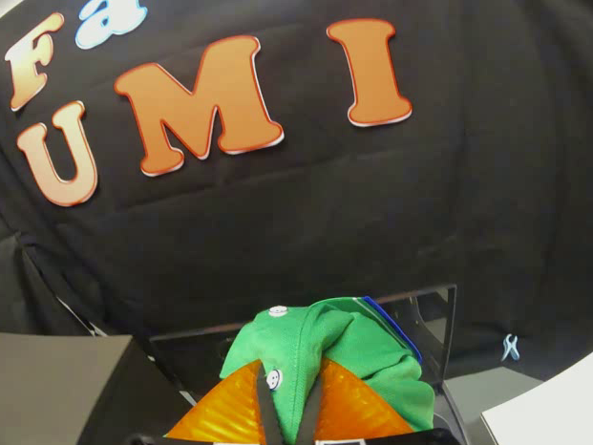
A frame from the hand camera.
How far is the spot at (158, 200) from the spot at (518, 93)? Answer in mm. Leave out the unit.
1103
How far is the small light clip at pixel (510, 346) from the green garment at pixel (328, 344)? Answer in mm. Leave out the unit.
1280
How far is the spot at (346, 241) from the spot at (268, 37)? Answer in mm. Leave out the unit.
655
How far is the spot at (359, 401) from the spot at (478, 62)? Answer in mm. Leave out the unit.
935
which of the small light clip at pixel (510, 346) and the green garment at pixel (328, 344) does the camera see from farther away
small light clip
